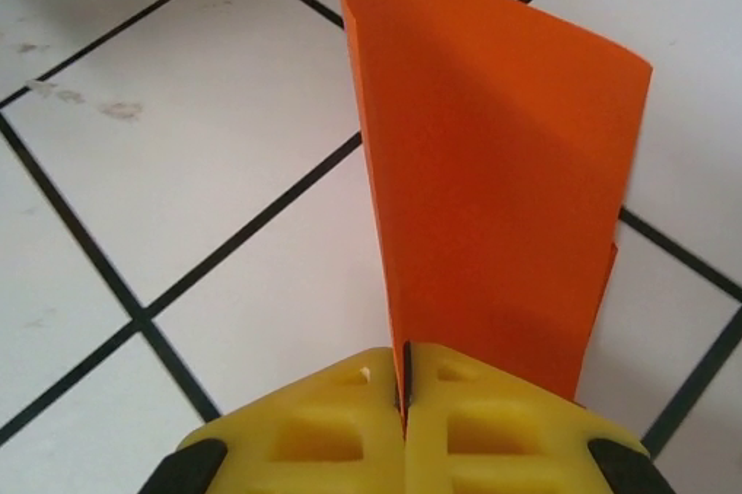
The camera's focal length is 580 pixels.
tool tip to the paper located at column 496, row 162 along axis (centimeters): 6.5
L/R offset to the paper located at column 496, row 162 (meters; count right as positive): 0.024
